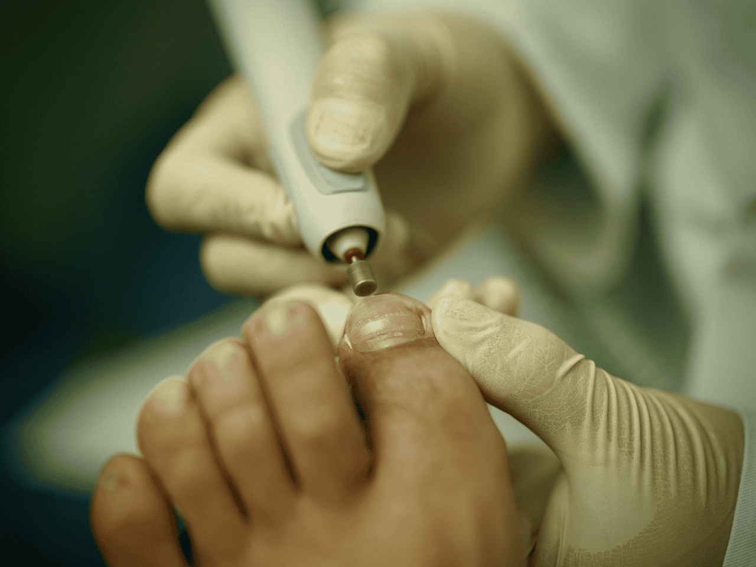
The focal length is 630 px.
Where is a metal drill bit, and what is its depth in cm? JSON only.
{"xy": [359, 274], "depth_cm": 15.5}
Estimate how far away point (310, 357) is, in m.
0.122
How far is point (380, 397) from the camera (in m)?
0.129
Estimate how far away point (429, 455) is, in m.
0.123
